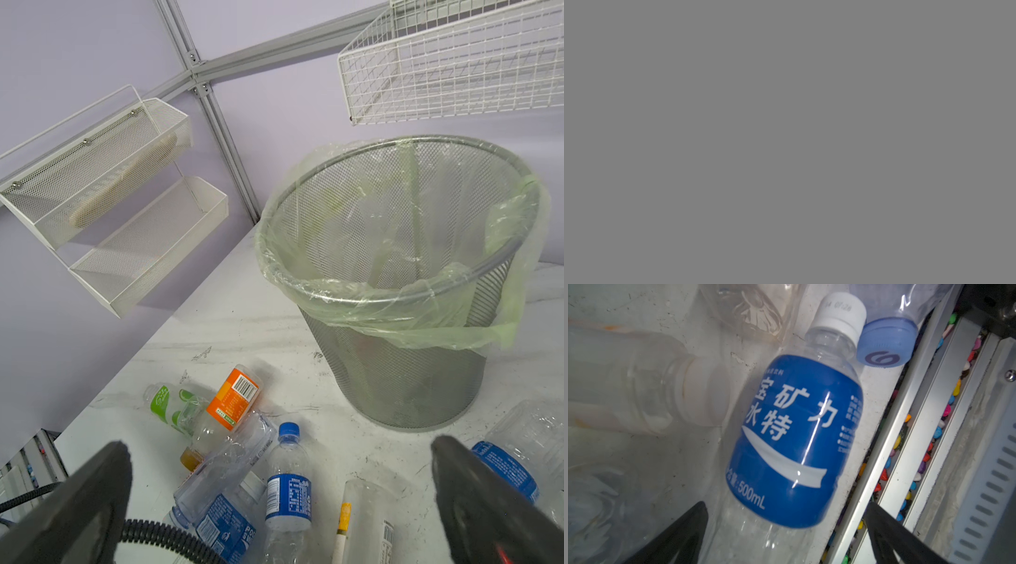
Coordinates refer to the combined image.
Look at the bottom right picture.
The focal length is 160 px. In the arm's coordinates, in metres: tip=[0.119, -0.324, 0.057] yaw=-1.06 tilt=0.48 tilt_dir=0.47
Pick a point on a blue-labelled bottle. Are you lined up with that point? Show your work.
Blue-labelled bottle: at (795, 441)
Spot straight below the gripper: (787, 484)
Gap right in the image ≈ 0.003 m
Gap up in the image ≈ 0.042 m
Image right, in the arm's axes = (cos(yaw), sin(yaw)) = (cos(-1.06), sin(-1.06)) = (0.489, -0.872)
Image up, in the arm's axes = (-sin(yaw), cos(yaw)) = (0.872, 0.489)
Move = gap right · image right + gap up · image up = 0.003 · (0.489, -0.872) + 0.042 · (0.872, 0.489) = (0.038, 0.018) m
New position = tip + move = (0.119, -0.324) + (0.038, 0.018) = (0.157, -0.306) m
Distance to move = √(0.038² + 0.018²) = 0.042 m
Lined up (within 0.02 m)? 0.042 ≥ 0.02, so no
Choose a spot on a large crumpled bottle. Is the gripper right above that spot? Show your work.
Large crumpled bottle: at (885, 345)
Spot straight below the gripper: (787, 484)
Gap right in the image ≈ 0.056 m
Gap up in the image ≈ 0.092 m
Image right, in the arm's axes = (cos(yaw), sin(yaw)) = (cos(-1.06), sin(-1.06)) = (0.489, -0.872)
Image up, in the arm's axes = (-sin(yaw), cos(yaw)) = (0.872, 0.489)
Move = gap right · image right + gap up · image up = 0.056 · (0.489, -0.872) + 0.092 · (0.872, 0.489) = (0.108, -0.004) m
New position = tip + move = (0.119, -0.324) + (0.108, -0.004) = (0.227, -0.328) m
Distance to move = √(0.108² + (-0.004)²) = 0.108 m
Lined up (within 0.02 m)? 0.108 ≥ 0.02, so no
